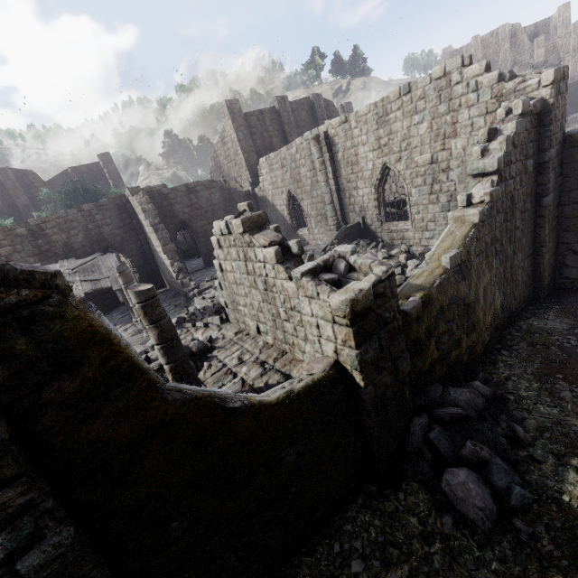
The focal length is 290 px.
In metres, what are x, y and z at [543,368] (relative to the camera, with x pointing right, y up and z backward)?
(7.02, -2.18, -7.98)

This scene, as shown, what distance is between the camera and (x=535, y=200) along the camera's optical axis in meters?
9.82

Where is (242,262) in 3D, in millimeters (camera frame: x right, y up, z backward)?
(-1329, 761, -8258)

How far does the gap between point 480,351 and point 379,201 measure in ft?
31.0

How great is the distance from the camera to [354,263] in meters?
5.85

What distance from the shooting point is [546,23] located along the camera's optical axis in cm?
5666

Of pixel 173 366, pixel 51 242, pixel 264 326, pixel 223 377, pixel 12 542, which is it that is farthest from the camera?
pixel 51 242

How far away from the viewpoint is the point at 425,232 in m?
13.8

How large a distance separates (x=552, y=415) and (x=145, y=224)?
20107 millimetres

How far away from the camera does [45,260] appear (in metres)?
18.0

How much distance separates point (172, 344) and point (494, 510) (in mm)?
6904

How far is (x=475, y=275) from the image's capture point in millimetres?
8141

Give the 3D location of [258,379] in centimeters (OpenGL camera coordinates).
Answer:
(-79, -237, -754)

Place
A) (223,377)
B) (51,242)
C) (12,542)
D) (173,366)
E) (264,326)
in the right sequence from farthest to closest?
(51,242) > (264,326) > (223,377) > (173,366) > (12,542)

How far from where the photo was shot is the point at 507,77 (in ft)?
31.5

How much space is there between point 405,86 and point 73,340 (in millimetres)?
14365

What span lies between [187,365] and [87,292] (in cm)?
1043

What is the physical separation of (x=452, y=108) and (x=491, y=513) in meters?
12.6

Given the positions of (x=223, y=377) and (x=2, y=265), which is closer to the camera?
(x=2, y=265)

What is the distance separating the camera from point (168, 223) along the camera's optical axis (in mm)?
21641

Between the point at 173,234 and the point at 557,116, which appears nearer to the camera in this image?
the point at 557,116

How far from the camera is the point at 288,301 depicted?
7043mm

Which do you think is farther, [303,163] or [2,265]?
[303,163]
